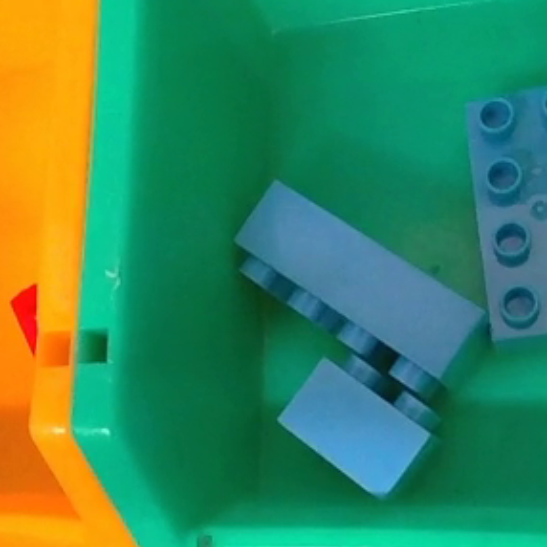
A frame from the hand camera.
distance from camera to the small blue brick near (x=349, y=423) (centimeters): 17.7
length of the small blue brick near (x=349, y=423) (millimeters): 32
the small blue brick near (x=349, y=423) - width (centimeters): 1.9
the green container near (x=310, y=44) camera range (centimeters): 22.7
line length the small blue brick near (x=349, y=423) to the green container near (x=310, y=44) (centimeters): 12.2
